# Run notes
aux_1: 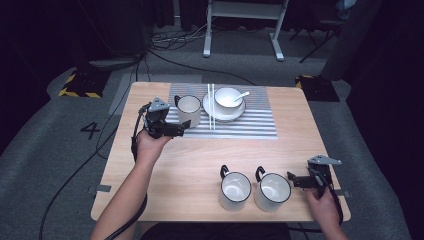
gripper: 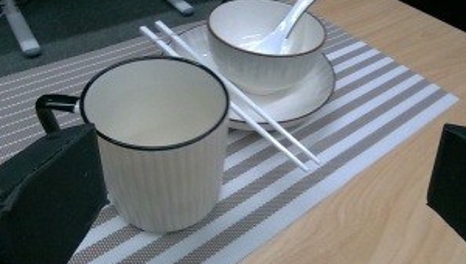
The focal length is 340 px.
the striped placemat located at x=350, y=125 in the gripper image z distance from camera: 13.8 inches
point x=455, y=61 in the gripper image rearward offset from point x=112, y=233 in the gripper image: 8.6 inches
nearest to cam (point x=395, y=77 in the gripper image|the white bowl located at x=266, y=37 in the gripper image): the white bowl located at x=266, y=37 in the gripper image
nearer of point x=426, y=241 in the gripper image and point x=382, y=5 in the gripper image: point x=426, y=241 in the gripper image
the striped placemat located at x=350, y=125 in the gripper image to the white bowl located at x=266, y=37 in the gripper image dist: 5.0 inches
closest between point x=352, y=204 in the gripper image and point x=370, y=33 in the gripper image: point x=352, y=204 in the gripper image
